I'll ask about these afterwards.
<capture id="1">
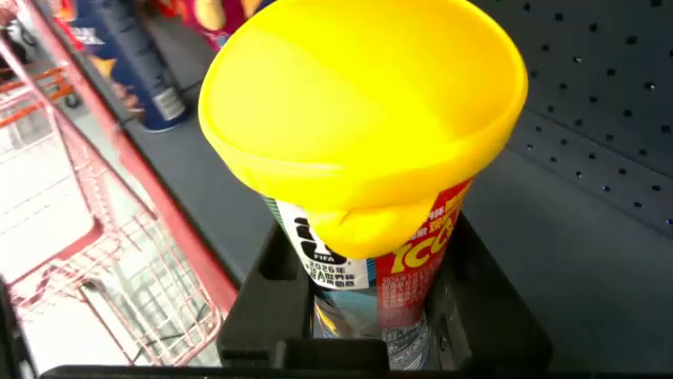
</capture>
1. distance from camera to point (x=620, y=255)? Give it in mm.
285
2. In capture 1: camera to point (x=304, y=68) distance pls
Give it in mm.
65
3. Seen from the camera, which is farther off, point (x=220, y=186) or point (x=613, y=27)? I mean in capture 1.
point (x=220, y=186)
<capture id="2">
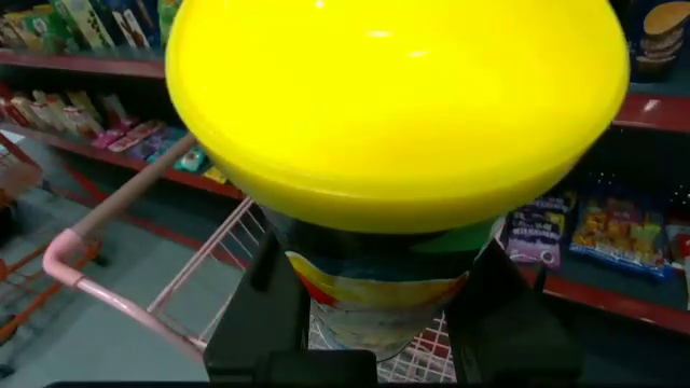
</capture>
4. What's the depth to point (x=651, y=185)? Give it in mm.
810
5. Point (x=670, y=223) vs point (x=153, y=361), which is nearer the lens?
point (x=670, y=223)
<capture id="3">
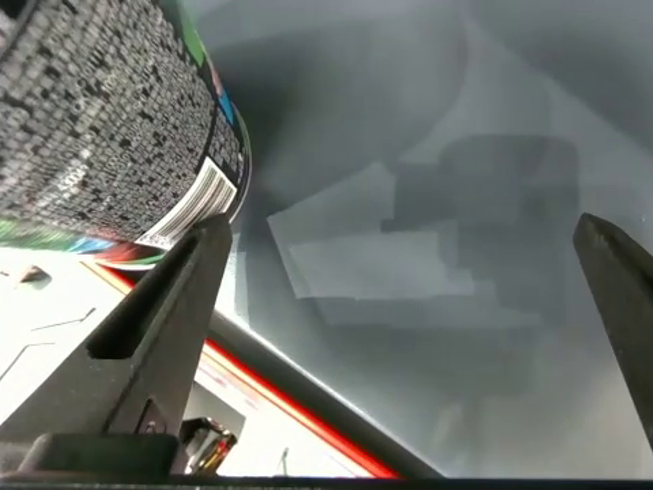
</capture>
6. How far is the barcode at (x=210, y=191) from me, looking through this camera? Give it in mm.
122
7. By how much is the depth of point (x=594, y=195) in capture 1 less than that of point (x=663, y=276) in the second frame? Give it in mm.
360
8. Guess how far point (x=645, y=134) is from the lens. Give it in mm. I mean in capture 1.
267
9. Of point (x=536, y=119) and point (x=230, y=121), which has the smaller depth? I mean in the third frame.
point (x=230, y=121)
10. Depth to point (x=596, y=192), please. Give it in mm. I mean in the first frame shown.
317
